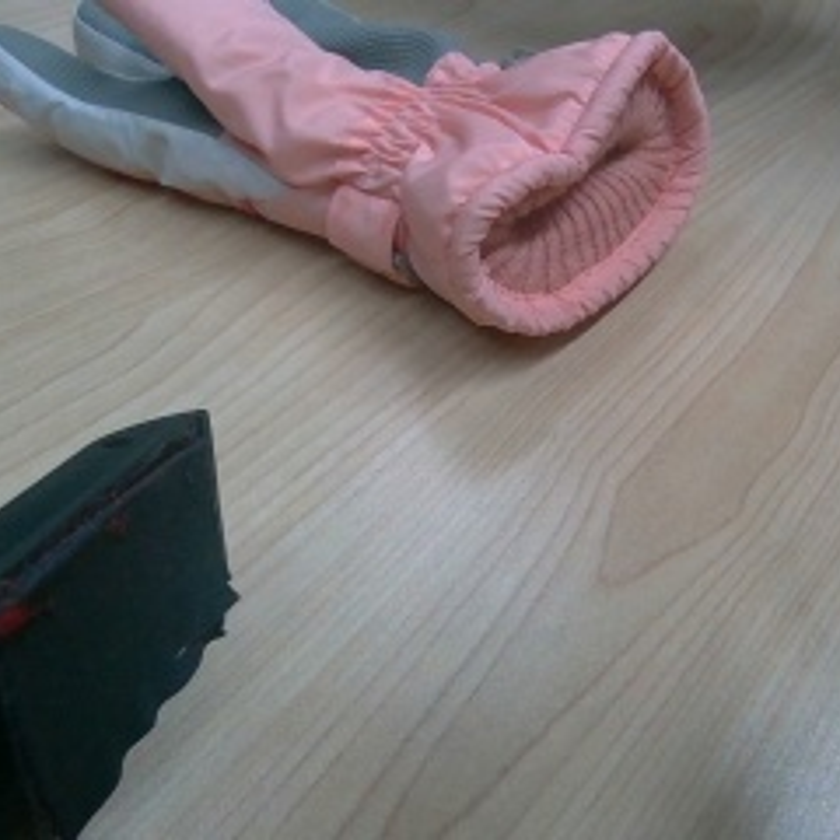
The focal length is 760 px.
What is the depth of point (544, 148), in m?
0.172
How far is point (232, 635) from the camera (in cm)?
13.0
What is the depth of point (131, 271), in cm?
20.2
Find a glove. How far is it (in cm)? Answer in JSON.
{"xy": [498, 183], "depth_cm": 16.3}
